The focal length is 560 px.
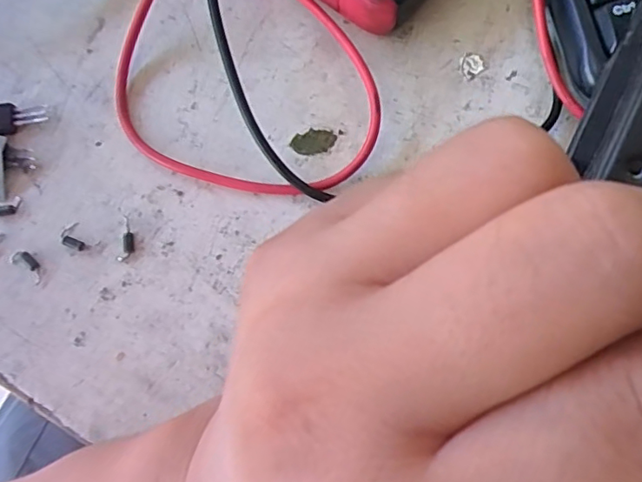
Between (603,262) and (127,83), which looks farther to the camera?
(127,83)

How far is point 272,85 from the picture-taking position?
19.6 cm

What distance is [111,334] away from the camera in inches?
7.05

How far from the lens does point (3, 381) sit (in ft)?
0.579

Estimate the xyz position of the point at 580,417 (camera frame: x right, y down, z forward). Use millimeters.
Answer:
(29, 20, 62)

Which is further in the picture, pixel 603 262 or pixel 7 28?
pixel 7 28

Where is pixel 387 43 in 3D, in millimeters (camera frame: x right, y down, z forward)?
(24, -70, 197)

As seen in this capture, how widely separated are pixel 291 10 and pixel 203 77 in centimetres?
4.0

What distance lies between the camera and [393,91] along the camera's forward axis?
193mm

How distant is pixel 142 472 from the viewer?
12.9 centimetres

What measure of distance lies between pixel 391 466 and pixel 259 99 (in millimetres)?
152

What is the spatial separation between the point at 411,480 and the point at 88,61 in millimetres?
185

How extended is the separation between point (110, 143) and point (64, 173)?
0.018 metres

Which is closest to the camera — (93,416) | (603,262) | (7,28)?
(603,262)

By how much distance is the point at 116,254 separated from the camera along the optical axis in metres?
0.183

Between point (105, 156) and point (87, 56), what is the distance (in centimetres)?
3.7

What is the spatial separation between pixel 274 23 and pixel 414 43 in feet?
0.167

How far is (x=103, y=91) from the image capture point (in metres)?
0.195

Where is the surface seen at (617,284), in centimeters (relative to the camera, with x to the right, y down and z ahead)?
(3.2, 0.5, 6.0)

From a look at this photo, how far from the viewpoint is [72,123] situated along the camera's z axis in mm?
192

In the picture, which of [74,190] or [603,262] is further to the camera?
[74,190]

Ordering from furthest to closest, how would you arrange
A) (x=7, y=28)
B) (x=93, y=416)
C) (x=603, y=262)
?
(x=7, y=28), (x=93, y=416), (x=603, y=262)

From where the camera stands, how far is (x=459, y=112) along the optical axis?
192 millimetres
